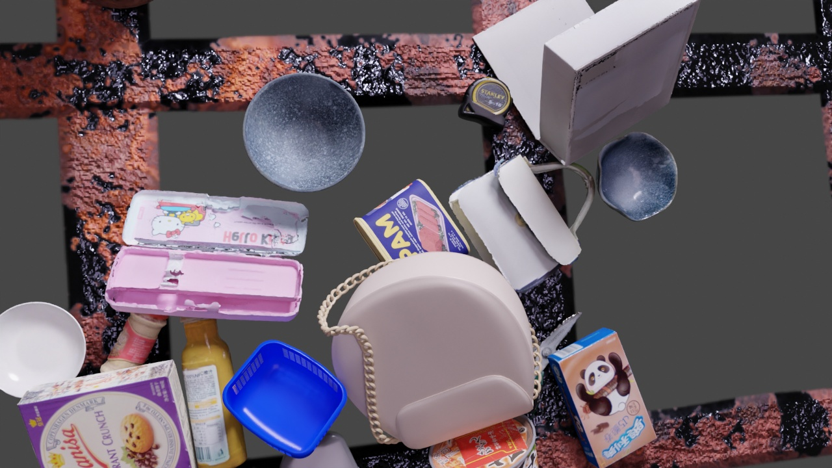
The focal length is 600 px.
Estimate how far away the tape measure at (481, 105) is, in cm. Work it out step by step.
Endpoints: (497, 79), (478, 123)
Actual span ≈ 6.1 cm
Span in the image = √((497 − 478)² + (123 − 79)²) = 48 px
Distance from the camera = focal length × actual span / span in the image = 600 × 6.1 / 48 = 76.2 cm
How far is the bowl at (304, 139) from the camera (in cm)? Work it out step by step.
Endpoints: (242, 132), (365, 132)
Actual span ≈ 14.5 cm
Span in the image = 365 − 242 = 123 px
Distance from the camera = focal length × actual span / span in the image = 600 × 14.5 / 123 = 70.7 cm
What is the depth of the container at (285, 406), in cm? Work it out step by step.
Endpoints: (242, 365), (329, 430)
Actual span ≈ 11.7 cm
Span in the image = √((329 − 242)² + (430 − 365)²) = 109 px
Distance from the camera = focal length × actual span / span in the image = 600 × 11.7 / 109 = 64.4 cm
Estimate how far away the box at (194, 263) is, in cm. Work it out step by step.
Endpoints: (114, 259), (303, 276)
Actual span ≈ 21.3 cm
Span in the image = √((303 − 114)² + (276 − 259)²) = 190 px
Distance from the camera = focal length × actual span / span in the image = 600 × 21.3 / 190 = 67.3 cm
